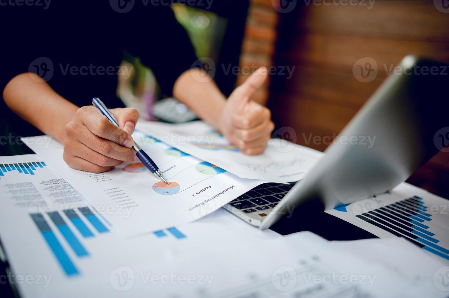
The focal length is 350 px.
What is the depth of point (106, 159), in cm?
41.0
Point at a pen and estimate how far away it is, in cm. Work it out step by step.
Pixel: (135, 145)
Opposite edges: (94, 97), (167, 183)
Apparent span = √((167 - 94)² + (183 - 97)²) = 113 px
Physical span ≈ 13.7 cm
Distance from the camera = focal length · physical span / apparent span = 350 · 13.7 / 113 = 42.4 cm
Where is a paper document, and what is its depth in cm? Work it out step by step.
Pixel: (145, 189)
Opposite edges: (23, 139), (263, 182)
Apparent span = √((263 - 23)² + (182 - 139)²) = 244 px
Physical span ≈ 27.3 cm
Distance from the camera = focal length · physical span / apparent span = 350 · 27.3 / 244 = 39.2 cm
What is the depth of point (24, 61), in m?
0.561
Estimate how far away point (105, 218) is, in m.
0.324
